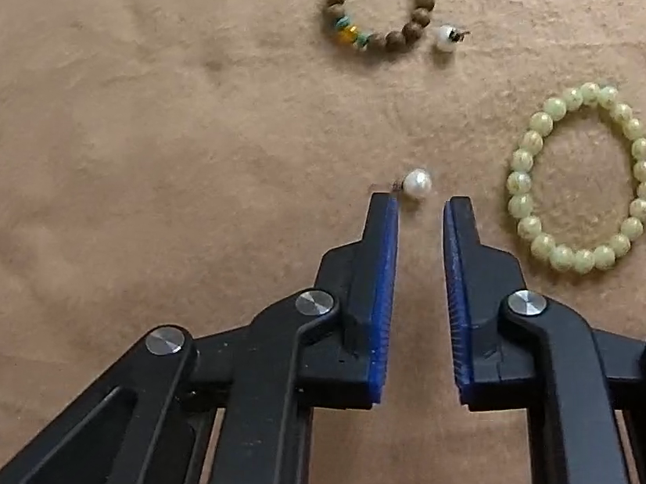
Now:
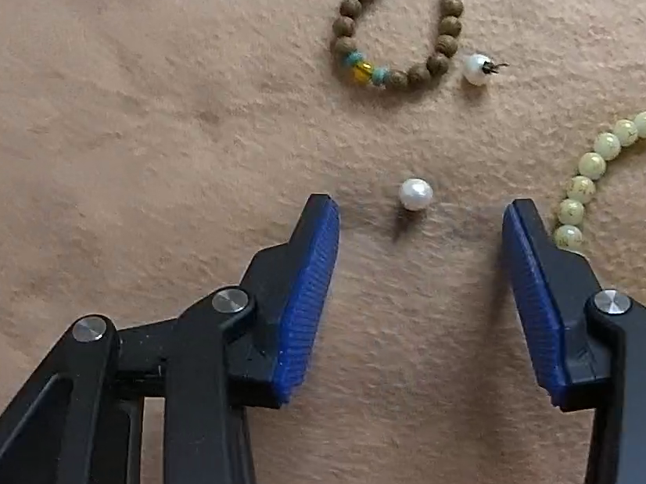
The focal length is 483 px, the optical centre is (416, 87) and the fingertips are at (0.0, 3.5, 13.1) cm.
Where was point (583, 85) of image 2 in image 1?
[535, 58]
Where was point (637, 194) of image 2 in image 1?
[581, 152]
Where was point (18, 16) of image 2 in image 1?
out of view
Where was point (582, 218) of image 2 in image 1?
[531, 167]
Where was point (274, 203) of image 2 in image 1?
[266, 138]
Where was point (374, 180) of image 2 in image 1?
[354, 121]
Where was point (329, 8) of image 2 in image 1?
out of view
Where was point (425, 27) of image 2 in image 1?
[404, 2]
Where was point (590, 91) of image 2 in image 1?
[542, 63]
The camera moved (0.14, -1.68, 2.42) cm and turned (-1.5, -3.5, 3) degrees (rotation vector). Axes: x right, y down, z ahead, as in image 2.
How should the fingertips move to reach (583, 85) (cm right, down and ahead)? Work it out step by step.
In image 1: (535, 58)
Lens distortion: small
With the camera's turn undone = (535, 58) rotated by (1.5, 3.5, -3) degrees = (565, 38)
Shift in y = 38 - 85 = -47 px
Pixels from centre = 38 - 87 = -49 px
Depth = (focal length × move down - pixels from centre × move ahead) / shift = (483 × (-1.68) - (-49) × 2.42) / (-47) = (-811.44 - (-118.58)) / (-47) = -692.86 / (-47) = 14.7 cm
Right of the camera ≈ 5.3 cm
Down from the camera ≈ 0.0 cm
Offset = (right, down, depth) - fingertips = (5.3, 0.0, 14.7) - (0.0, 3.5, 13.1) = (5.3, -3.5, 1.6) cm
Between the fingers? no
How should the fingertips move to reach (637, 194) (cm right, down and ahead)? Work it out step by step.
In image 1: (581, 152)
Lens distortion: too large to triangulate
Estimated depth ≈ 13.0 cm
Right of the camera ≈ 6.6 cm
Down from the camera ≈ 3.2 cm
Offset = (right, down, depth) - fingertips = (6.6, 3.2, 13.0) - (0.0, 3.5, 13.1) = (6.6, -0.3, -0.1) cm
Between the fingers? no
